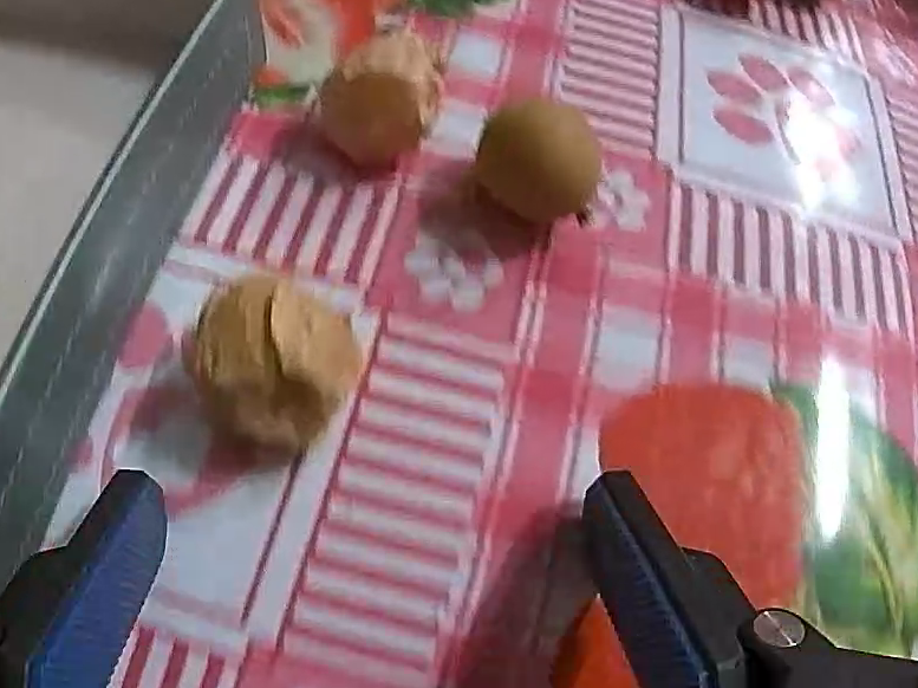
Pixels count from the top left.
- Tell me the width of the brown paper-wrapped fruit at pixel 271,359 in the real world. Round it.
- approximately 3 cm
